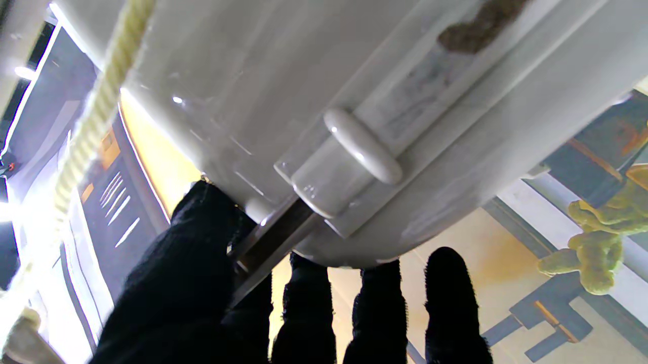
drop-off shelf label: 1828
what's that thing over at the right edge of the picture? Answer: it's a fuzzy yellow-green thing that looks like a soft toy.
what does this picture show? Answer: a close-up of black fuzzy gripper fingers up against a glossy white plastic object, with a blurry rope on the left and a yellow-green fuzzy toy-like thing on the right.
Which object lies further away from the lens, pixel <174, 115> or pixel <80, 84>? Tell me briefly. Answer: Pixel <80, 84>, it's more distant.
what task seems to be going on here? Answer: gripping or handling a white plastic object
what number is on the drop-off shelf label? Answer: the drop-off shelf label is 1828.
